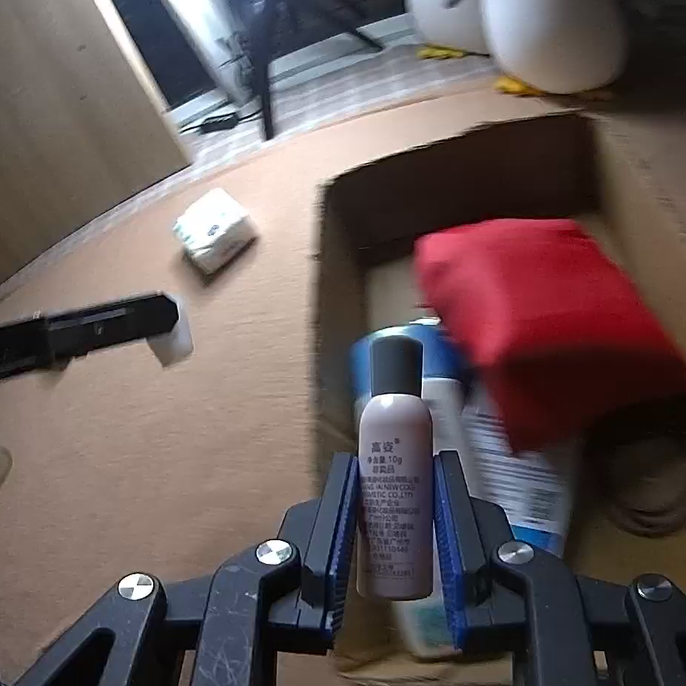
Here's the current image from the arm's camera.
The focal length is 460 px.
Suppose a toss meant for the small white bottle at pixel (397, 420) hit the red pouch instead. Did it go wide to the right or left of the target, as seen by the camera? right
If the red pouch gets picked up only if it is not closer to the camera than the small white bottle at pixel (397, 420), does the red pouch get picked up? yes
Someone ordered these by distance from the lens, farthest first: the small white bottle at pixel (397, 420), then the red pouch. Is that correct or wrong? wrong
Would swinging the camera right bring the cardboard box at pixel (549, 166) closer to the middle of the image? yes
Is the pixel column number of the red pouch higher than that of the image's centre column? yes
